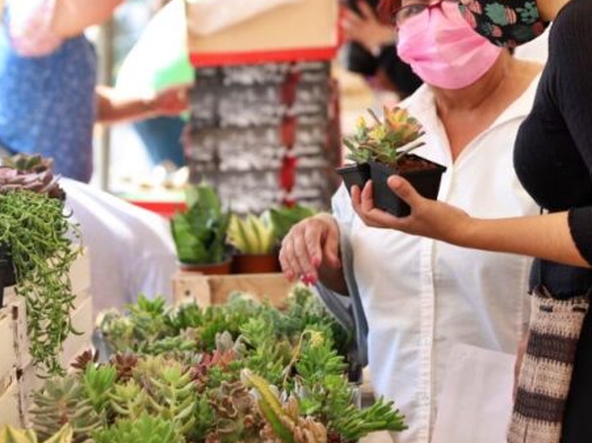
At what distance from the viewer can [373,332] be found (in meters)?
3.32

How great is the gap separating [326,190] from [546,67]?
3.17m

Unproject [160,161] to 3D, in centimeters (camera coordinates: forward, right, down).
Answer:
(796, -64, -28)

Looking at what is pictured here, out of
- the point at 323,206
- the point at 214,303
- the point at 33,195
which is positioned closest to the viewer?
the point at 33,195

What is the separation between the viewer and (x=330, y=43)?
17.2 feet

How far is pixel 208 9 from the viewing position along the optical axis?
517 cm

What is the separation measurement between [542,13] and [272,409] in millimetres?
750

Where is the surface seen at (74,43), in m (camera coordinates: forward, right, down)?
(4.94, -0.65, -0.52)

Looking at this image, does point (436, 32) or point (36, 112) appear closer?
point (436, 32)

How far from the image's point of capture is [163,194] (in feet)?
20.0

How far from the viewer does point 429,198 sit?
269 centimetres

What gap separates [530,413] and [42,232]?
3.05ft

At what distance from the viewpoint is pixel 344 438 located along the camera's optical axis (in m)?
2.73

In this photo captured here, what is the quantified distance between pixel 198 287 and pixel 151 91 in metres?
1.61

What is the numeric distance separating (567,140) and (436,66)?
880mm

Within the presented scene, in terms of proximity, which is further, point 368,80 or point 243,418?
point 368,80

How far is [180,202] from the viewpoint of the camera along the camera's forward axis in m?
5.86

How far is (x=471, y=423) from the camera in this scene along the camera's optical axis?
317cm

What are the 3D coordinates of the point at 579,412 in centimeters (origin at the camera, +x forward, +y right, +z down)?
(250, 42, 29)

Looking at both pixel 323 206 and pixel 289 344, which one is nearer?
pixel 289 344

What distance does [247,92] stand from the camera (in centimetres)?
538

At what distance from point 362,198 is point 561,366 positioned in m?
0.40

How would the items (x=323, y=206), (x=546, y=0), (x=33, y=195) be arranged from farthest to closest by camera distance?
(x=323, y=206) > (x=33, y=195) > (x=546, y=0)
